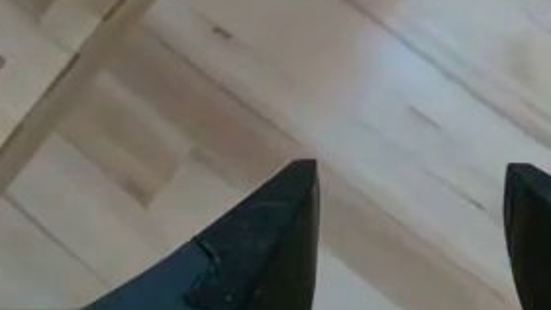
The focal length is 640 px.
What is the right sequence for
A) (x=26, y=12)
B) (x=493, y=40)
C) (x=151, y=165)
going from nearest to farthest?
(x=26, y=12)
(x=493, y=40)
(x=151, y=165)

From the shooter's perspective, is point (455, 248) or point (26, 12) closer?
point (26, 12)

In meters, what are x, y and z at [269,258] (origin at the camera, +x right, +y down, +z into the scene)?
(0.000, 0.011, 0.074)

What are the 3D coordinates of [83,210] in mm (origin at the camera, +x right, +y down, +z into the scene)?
(-107, 30, 382)

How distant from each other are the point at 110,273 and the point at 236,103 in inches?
4.62

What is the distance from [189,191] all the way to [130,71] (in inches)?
3.09

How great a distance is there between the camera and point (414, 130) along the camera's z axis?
34.0cm

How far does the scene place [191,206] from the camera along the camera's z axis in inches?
14.46

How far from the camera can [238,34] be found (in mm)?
365

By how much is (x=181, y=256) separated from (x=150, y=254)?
30.5 centimetres

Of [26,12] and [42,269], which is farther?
[42,269]

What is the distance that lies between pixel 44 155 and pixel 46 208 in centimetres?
3.0

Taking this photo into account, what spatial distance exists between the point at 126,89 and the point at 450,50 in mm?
187

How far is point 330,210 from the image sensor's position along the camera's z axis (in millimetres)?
349

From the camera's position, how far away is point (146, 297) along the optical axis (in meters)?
0.066

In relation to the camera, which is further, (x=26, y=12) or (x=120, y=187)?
(x=120, y=187)

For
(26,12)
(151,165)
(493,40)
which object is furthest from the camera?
(151,165)

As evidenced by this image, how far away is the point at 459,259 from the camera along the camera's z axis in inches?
13.09

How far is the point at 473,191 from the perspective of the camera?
332 mm

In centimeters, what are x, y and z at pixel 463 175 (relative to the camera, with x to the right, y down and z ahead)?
(10.1, 1.1, 33.3)

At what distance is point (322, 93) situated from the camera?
0.352 meters

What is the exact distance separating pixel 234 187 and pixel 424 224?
0.106 meters

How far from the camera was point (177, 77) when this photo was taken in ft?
1.222
